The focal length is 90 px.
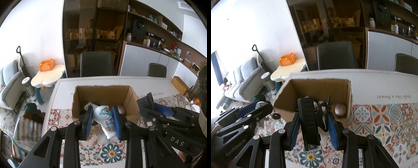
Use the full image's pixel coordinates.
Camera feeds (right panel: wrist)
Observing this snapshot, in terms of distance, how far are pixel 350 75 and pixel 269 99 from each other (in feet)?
5.53

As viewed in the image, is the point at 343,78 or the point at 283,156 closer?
the point at 283,156

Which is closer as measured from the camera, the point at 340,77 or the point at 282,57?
the point at 340,77

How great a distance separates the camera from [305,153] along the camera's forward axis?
0.24 metres

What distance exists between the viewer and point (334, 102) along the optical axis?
0.37 metres

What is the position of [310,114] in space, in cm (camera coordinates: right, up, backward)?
(-0.5, -3.8, -10.6)

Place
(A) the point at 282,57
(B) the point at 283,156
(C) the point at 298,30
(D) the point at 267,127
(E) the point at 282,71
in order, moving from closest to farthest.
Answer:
(B) the point at 283,156 → (D) the point at 267,127 → (C) the point at 298,30 → (E) the point at 282,71 → (A) the point at 282,57

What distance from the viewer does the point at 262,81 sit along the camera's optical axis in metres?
1.83

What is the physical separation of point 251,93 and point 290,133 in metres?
1.97

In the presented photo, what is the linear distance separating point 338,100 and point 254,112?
31.5 cm

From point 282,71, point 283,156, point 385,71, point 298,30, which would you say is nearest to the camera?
point 283,156

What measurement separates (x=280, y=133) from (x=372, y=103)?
409mm

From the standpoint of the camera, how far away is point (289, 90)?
0.35m

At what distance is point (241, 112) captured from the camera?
11.1 cm

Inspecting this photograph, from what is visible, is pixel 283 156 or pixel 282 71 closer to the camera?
pixel 283 156

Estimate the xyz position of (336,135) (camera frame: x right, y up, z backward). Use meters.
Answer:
(0.021, -0.047, -0.068)

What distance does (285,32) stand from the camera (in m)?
1.32

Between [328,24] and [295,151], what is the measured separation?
47.09 inches

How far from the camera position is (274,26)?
126.1 cm

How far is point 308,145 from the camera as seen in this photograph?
0.296ft

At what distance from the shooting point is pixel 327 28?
933 mm

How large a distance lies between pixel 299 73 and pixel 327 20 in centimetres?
77.2

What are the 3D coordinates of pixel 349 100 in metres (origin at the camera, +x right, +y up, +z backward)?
(0.094, -0.042, -0.218)
